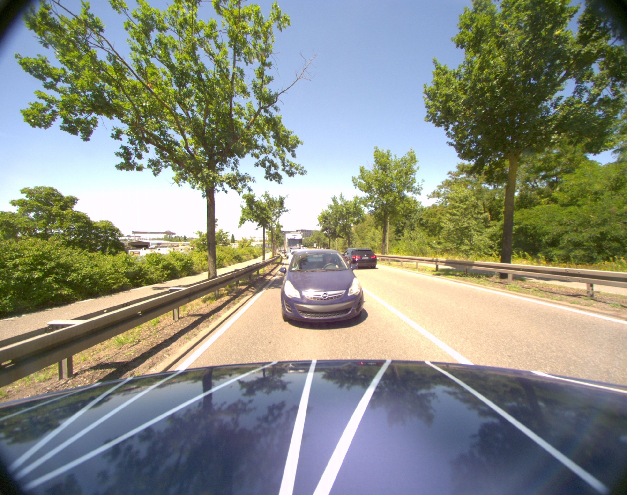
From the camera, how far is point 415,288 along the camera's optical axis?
26.8ft

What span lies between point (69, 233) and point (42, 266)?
6824mm

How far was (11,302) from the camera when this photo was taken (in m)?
5.01

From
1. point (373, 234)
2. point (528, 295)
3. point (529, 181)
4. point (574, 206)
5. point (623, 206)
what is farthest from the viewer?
point (373, 234)

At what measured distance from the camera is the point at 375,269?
1311 centimetres

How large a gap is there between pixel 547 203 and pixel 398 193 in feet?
38.1

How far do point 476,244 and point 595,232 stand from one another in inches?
355

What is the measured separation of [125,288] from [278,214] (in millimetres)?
23530

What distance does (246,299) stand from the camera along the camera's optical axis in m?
6.93

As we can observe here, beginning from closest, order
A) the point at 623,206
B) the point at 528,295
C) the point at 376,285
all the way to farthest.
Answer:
the point at 528,295, the point at 376,285, the point at 623,206

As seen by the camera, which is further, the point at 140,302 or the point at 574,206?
the point at 574,206

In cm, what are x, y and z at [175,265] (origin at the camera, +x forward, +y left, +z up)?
(1089, 691, -75)

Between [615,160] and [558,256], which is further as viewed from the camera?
[615,160]

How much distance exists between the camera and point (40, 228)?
10.1m

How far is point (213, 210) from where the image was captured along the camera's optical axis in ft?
24.8

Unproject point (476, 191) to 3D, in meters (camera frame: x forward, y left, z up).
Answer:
(23.95, -17.57, 6.34)

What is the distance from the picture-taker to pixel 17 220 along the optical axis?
1064cm

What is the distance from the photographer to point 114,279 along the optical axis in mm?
7231

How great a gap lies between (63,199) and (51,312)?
38.3 feet

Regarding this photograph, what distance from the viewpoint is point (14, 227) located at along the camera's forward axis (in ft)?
31.8

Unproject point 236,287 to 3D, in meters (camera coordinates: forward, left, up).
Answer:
(8.32, 2.96, -1.41)

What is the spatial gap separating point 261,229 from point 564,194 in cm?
2188

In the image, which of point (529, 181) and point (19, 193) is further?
point (529, 181)
